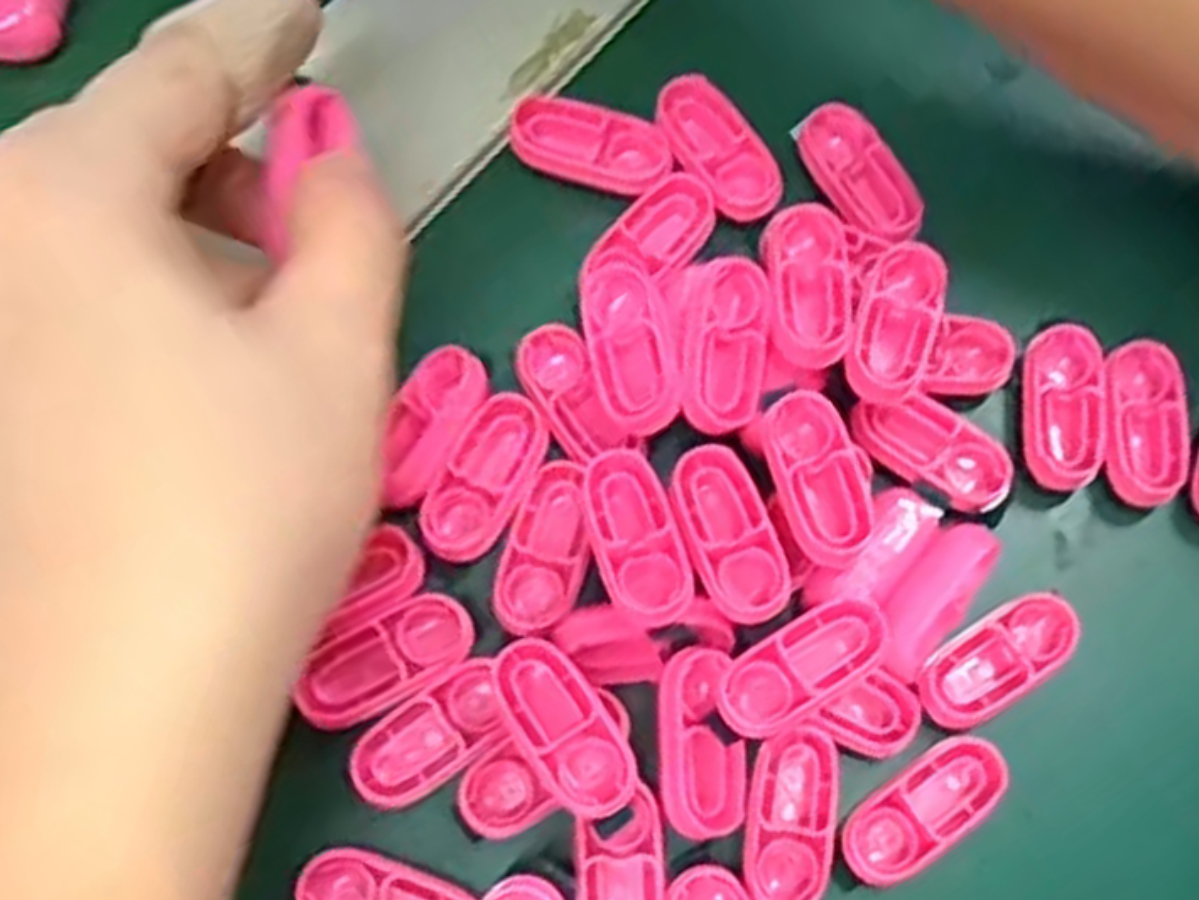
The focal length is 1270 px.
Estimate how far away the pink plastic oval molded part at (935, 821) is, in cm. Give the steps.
Edge pixels: (849, 873), (1000, 752)
Actual size ≈ 3.6 cm
Size in pixels = √((1000 − 849)² + (873 − 752)²) = 193 px
Distance = focal length × actual size / size in pixels = 1270 × 3.6 / 193 = 23.7 cm
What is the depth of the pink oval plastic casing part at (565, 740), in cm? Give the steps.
Edge pixels: (509, 644), (618, 813)
Actual size ≈ 3.6 cm
Size in pixels = √((618 − 509)² + (813 − 644)²) = 201 px
Distance = focal length × actual size / size in pixels = 1270 × 3.6 / 201 = 22.7 cm
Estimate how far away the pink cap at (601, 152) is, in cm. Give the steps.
Edge pixels: (509, 124), (672, 169)
Actual size ≈ 3.6 cm
Size in pixels = √((672 − 509)² + (169 − 124)²) = 169 px
Distance = focal length × actual size / size in pixels = 1270 × 3.6 / 169 = 27.1 cm
